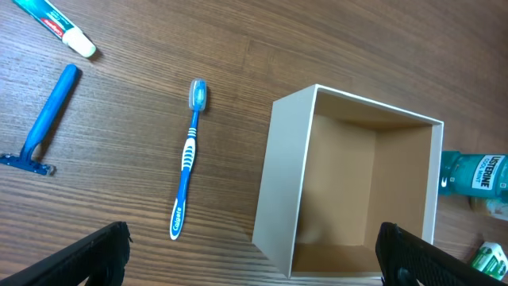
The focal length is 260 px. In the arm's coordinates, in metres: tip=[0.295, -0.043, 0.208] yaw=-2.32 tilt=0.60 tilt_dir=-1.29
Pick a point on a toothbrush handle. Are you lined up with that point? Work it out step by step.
Toothbrush handle: at (189, 149)
Spot straight below the gripper: (190, 180)
Error right in the image ≈ -0.003 m
Error up in the image ≈ 0.035 m
Image right, in the arm's axes = (cos(yaw), sin(yaw)) = (cos(-2.32), sin(-2.32)) = (-0.681, -0.732)
Image up, in the arm's axes = (-sin(yaw), cos(yaw)) = (0.732, -0.681)
Move = error right × image right + error up × image up = -0.003 × (-0.681, -0.732) + 0.035 × (0.732, -0.681) = (0.028, -0.022) m
Goal = tip + move = (0.295, -0.043) + (0.028, -0.022) = (0.323, -0.065) m
Length of the move = √(0.028² + (-0.022)²) = 0.036 m
Lined up (within 0.02 m)? 0.036 ≥ 0.02, so no
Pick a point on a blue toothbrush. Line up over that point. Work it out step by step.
Blue toothbrush: at (198, 86)
Spot straight below the gripper: (190, 180)
Error right in the image ≈ 0.005 m
Error up in the image ≈ 0.107 m
Image right, in the arm's axes = (cos(yaw), sin(yaw)) = (cos(-2.32), sin(-2.32)) = (-0.681, -0.732)
Image up, in the arm's axes = (-sin(yaw), cos(yaw)) = (0.732, -0.681)
Move = error right × image right + error up × image up = 0.005 × (-0.681, -0.732) + 0.107 × (0.732, -0.681) = (0.075, -0.077) m
Goal = tip + move = (0.295, -0.043) + (0.075, -0.077) = (0.370, -0.120) m
Length of the move = √(0.075² + (-0.077)²) = 0.107 m
Lined up before moving (within 0.02 m)? 0.107 ≥ 0.02, so no
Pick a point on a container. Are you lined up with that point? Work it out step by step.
Container: at (353, 155)
Spot straight below the gripper: (190, 180)
Error right in the image ≈ 0.237 m
Error up in the image ≈ 0.031 m
Image right, in the arm's axes = (cos(yaw), sin(yaw)) = (cos(-2.32), sin(-2.32)) = (-0.681, -0.732)
Image up, in the arm's axes = (-sin(yaw), cos(yaw)) = (0.732, -0.681)
Move = error right × image right + error up × image up = 0.237 × (-0.681, -0.732) + 0.031 × (0.732, -0.681) = (-0.139, -0.195) m
Goal = tip + move = (0.295, -0.043) + (-0.139, -0.195) = (0.156, -0.238) m
Length of the move = √((-0.139)² + (-0.195)²) = 0.239 m
Lined up (within 0.02 m)? 0.239 ≥ 0.02, so no
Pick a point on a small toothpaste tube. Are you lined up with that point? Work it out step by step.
Small toothpaste tube: at (62, 31)
Spot straight below the gripper: (190, 180)
Error right in the image ≈ -0.128 m
Error up in the image ≈ 0.149 m
Image right, in the arm's axes = (cos(yaw), sin(yaw)) = (cos(-2.32), sin(-2.32)) = (-0.681, -0.732)
Image up, in the arm's axes = (-sin(yaw), cos(yaw)) = (0.732, -0.681)
Move = error right × image right + error up × image up = -0.128 × (-0.681, -0.732) + 0.149 × (0.732, -0.681) = (0.196, -0.008) m
Goal = tip + move = (0.295, -0.043) + (0.196, -0.008) = (0.491, -0.051) m
Length of the move = √(0.196² + (-0.008)²) = 0.196 m
Lined up (within 0.02 m)? 0.196 ≥ 0.02, so no
